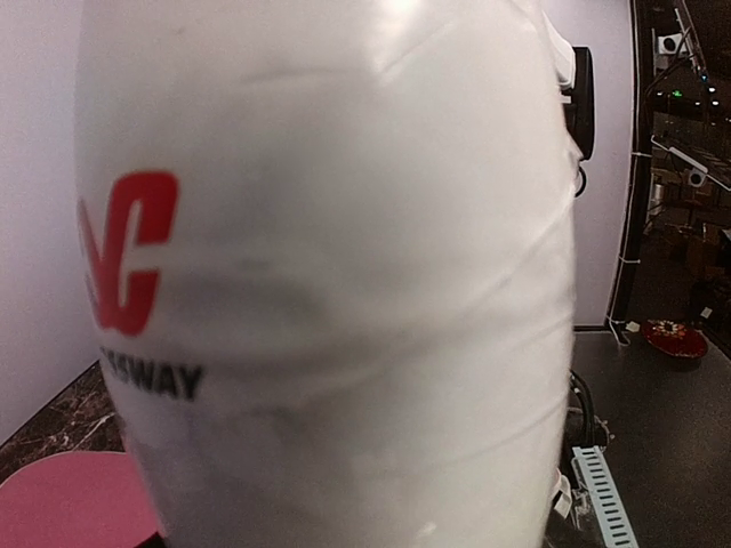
Need depth of the surface at x=43, y=223 from the camera. (Unit: mm) Tell me briefly.
=> Roughly 528 millimetres from the viewpoint.
Need depth of the surface at x=291, y=134 from the camera. (Unit: mm) Tell me briefly.
=> Roughly 105 millimetres from the viewpoint.
Need depth of the surface at x=23, y=381 from the camera. (Unit: mm) Tell me briefly.
=> Roughly 471 millimetres from the viewpoint.
